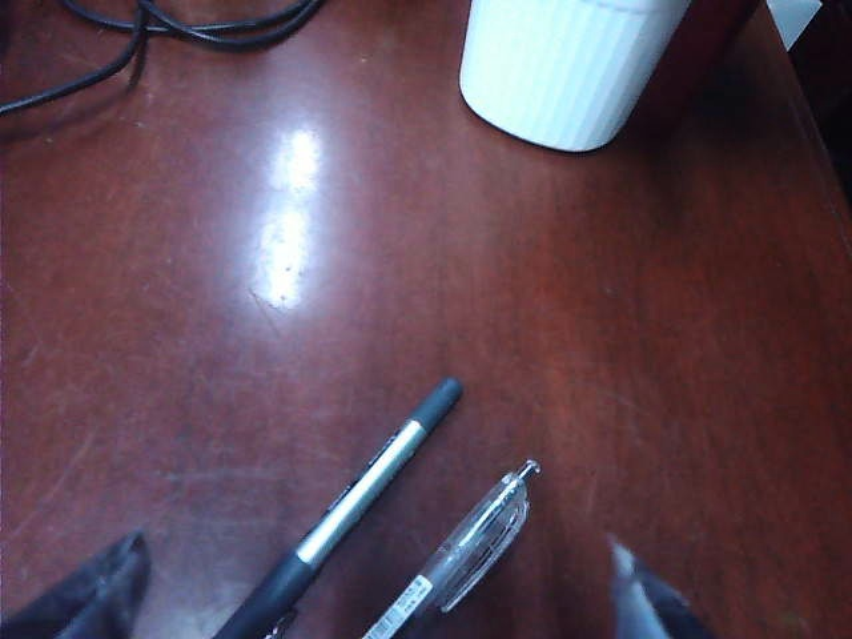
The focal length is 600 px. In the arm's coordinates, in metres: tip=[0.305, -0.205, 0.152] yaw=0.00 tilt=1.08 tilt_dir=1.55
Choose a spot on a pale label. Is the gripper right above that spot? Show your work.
Pale label: at (401, 607)
Spot straight below the gripper: (386, 636)
Gap right in the image ≈ 0.003 m
Gap up in the image ≈ 0.008 m
Image right, in the arm's axes = (cos(yaw), sin(yaw)) = (cos(0.00), sin(0.00)) = (1.000, 0.000)
Image up, in the arm's axes = (-sin(yaw), cos(yaw)) = (0.000, 1.000)
Move = gap right × image right + gap up × image up = 0.003 × (1.000, 0.000) + 0.008 × (0.000, 1.000) = (0.003, 0.008) m
New position = tip + move = (0.305, -0.205) + (0.003, 0.008) = (0.308, -0.197) m
Length of the move = √(0.003² + 0.008²) = 0.009 m
Lined up (within 0.02 m)? 0.009 < 0.02, so yes
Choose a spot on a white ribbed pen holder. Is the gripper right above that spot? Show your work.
White ribbed pen holder: at (567, 73)
Spot straight below the gripper: (386, 636)
Gap right in the image ≈ 0.064 m
Gap up in the image ≈ 0.210 m
Image right, in the arm's axes = (cos(yaw), sin(yaw)) = (cos(0.00), sin(0.00)) = (1.000, 0.000)
Image up, in the arm's axes = (-sin(yaw), cos(yaw)) = (0.000, 1.000)
Move = gap right × image right + gap up × image up = 0.064 × (1.000, 0.000) + 0.210 × (0.000, 1.000) = (0.064, 0.210) m
New position = tip + move = (0.305, -0.205) + (0.064, 0.210) = (0.369, 0.005) m
Length of the move = √(0.064² + 0.210²) = 0.220 m
Lined up (within 0.02 m)? 0.220 ≥ 0.02, so no
